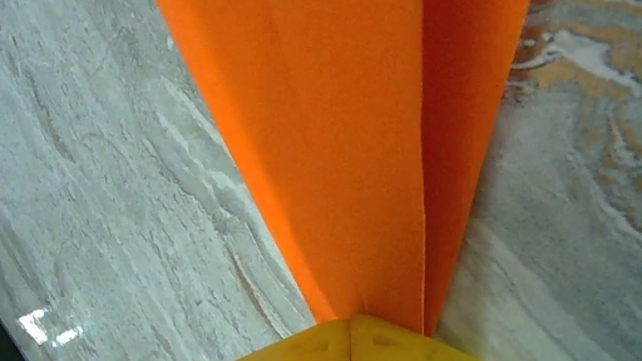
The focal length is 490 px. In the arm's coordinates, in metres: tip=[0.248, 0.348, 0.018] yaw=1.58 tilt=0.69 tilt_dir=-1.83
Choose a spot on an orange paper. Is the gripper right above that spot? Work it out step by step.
Orange paper: at (350, 88)
Spot straight below the gripper: (358, 336)
Offset right in the picture ≈ 0.003 m
Offset up in the picture ≈ 0.049 m
Picture right, in the arm's axes = (cos(yaw), sin(yaw)) = (cos(1.58), sin(1.58)) = (-0.009, 1.000)
Picture up, in the arm's axes = (-sin(yaw), cos(yaw)) = (-1.000, -0.009)
Move = offset right × picture right + offset up × picture up = 0.003 × (-0.009, 1.000) + 0.049 × (-1.000, -0.009) = (-0.049, 0.003) m
Target = tip + move = (0.248, 0.348) + (-0.049, 0.003) = (0.199, 0.351) m
Distance to move = √((-0.049)² + 0.003²) = 0.049 m
Lined up (within 0.02 m)? 0.049 ≥ 0.02, so no
